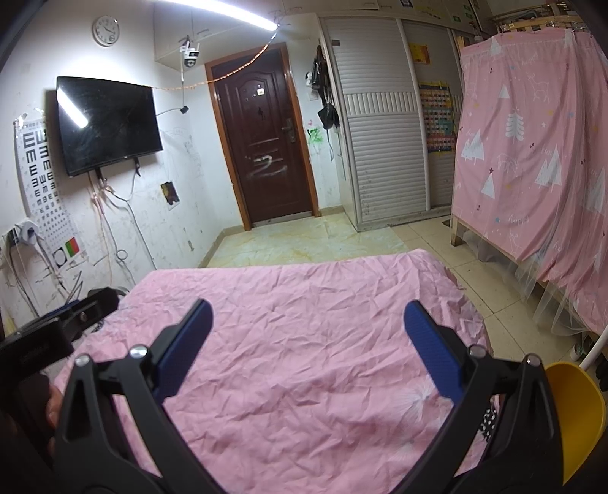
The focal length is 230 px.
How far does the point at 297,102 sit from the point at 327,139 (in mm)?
516

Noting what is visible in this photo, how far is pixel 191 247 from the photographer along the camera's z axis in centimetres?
190.6

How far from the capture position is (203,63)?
1.84 metres

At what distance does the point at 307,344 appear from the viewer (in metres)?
0.24

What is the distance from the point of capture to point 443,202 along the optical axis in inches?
82.92

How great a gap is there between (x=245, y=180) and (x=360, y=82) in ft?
5.31

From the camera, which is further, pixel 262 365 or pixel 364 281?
pixel 364 281

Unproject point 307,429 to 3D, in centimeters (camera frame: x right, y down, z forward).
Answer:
(0.0, 15.4, 14.4)

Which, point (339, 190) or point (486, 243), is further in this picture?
point (339, 190)

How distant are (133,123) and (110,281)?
102.2cm

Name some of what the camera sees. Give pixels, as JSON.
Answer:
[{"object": "yellow bin", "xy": [577, 413]}]

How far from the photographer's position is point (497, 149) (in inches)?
37.84

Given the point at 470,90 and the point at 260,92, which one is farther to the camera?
the point at 260,92

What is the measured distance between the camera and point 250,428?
0.15m

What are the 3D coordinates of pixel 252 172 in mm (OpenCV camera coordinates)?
(-624, -756, 2513)

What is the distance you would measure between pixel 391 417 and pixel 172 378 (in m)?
0.16

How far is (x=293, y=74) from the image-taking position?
2010mm

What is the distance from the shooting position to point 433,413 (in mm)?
124
